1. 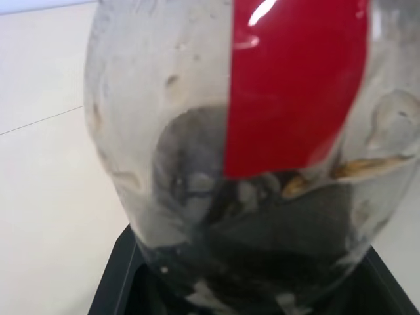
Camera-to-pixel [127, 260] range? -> 0.069 metres
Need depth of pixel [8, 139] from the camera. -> 0.219 metres
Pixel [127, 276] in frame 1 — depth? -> 0.067 metres
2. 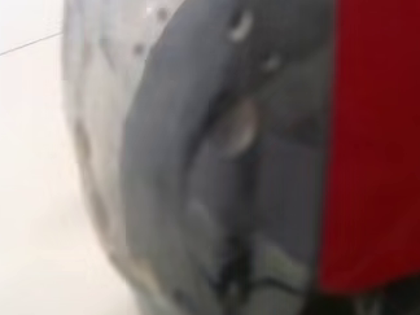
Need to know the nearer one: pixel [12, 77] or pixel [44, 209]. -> Pixel [44, 209]
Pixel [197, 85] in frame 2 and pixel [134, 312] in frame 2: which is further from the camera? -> Pixel [197, 85] in frame 2
